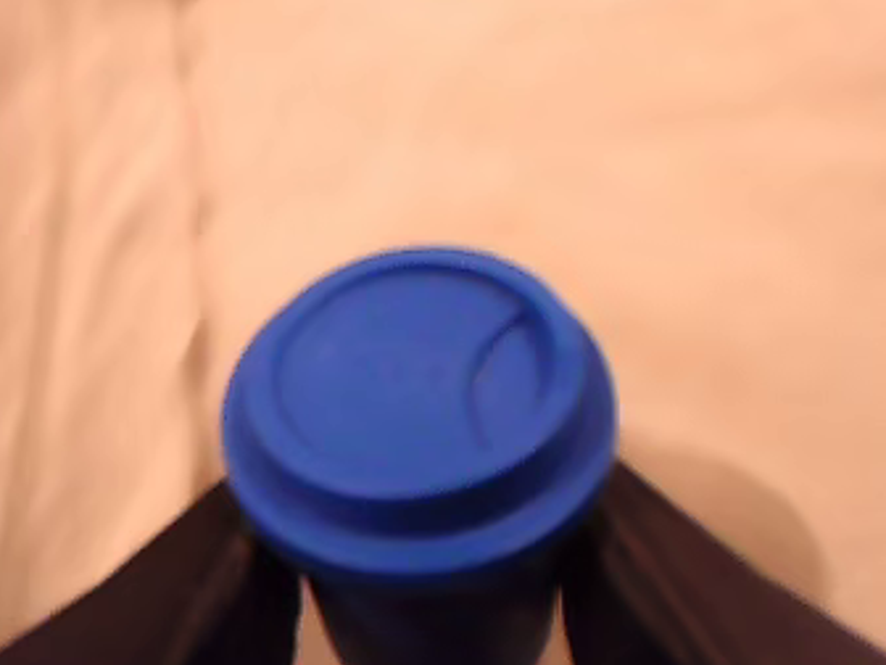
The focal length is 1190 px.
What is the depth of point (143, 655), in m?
0.082
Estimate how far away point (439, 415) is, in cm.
9.9
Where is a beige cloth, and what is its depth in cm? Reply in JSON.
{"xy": [684, 85], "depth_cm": 21.9}
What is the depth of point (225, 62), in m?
0.228
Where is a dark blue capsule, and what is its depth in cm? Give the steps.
Pixel: (420, 444)
Edge pixels: (297, 567), (606, 360)
Span in the image = √((606 − 297)² + (567 − 360)²) = 372 px
True span ≈ 3.2 cm
Distance = focal length × true span / span in the image = 1190 × 3.2 / 372 = 10.2 cm
